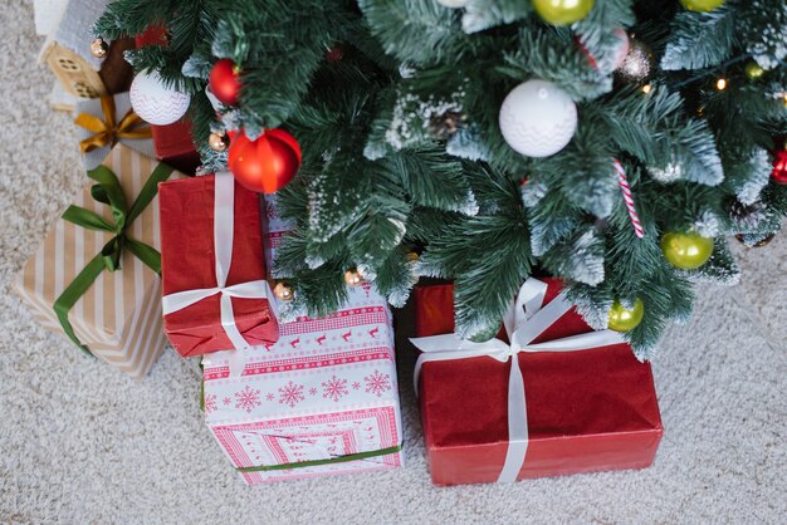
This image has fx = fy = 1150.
The physical length of the gold striped gift box near column 112, row 293 comes to roughly twenty-nine centimetres.
A gripper closing on the white glitter ornament ball near column 538, row 118 needs an opening of about seven centimetres.
Checking the wrapped present near column 531, row 392 against the white glitter ornament ball near column 538, row 118, the farther from the camera turns out to be the wrapped present.
Edge to edge, the gold striped gift box near column 112, row 293 spans twenty centimetres.
Looking through the camera, the gold striped gift box near column 112, row 293 is about one hundred fifty-six centimetres away.
Side to side, the width of the wrapped present near column 531, row 392 is about thirty-one centimetres.
